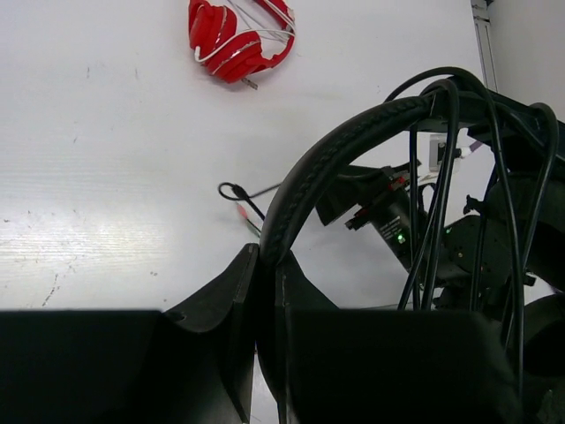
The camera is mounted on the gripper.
Suppose a person claims the earcup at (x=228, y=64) is closer to the lens than the padded headband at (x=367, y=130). Is that person right or wrong? Answer: wrong
To slide the padded headband toward the earcup, which way should I push it, right or left, from the camera's view? Answer: left
To stretch a string straight from the camera to one object, which needs the longer string, the earcup or the padded headband? Answer: the earcup
With y measured downward from the top of the image, whose center has the lower y number, the padded headband or the earcup? Answer: the earcup
Suppose the image is rotated 180 degrees. Which of the earcup or the padded headband would end up nearer the bottom edge? Answer: the earcup
If the image were rotated 180 degrees, which side of the earcup would the padded headband be on, right or left? Answer: left
